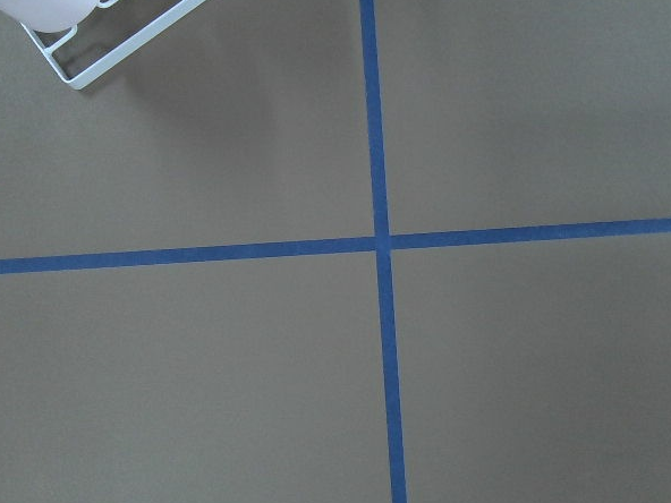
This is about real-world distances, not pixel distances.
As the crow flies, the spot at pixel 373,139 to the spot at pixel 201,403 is 0.215 m.
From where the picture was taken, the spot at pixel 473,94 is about 0.363 m away.
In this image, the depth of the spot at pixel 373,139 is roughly 0.363 m.
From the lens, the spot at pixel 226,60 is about 0.365 m away.
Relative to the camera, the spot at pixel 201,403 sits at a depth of 0.357 m.
